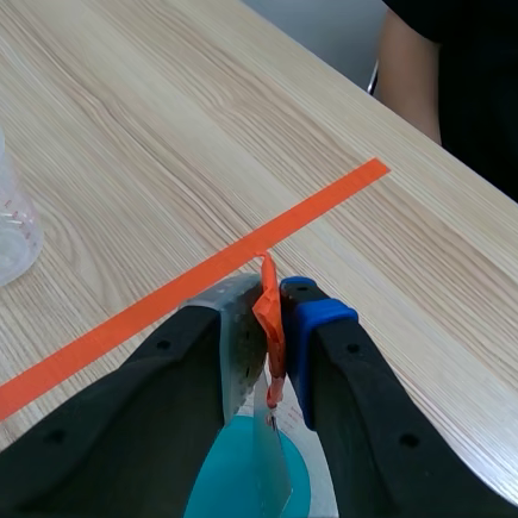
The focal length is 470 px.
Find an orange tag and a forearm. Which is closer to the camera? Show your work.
Orange tag: pixel (266, 309), depth: about 11.3 cm
Forearm: pixel (409, 58), depth: about 60.4 cm
Comparison: 11.3 < 60.4
Closer to the camera: orange tag
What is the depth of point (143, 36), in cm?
47.6
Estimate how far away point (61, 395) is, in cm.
27.7
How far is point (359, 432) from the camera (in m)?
0.071
